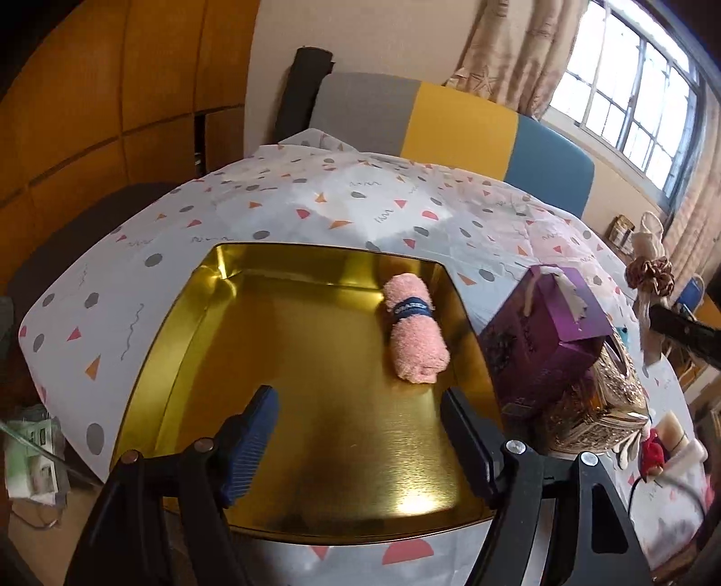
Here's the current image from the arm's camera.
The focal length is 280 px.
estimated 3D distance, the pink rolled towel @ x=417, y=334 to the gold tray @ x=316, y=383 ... 101 millimeters
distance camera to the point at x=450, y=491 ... 183 millimeters
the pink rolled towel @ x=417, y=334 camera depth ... 246 millimeters
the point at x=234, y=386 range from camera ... 223 millimeters
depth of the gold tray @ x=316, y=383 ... 239 millimeters
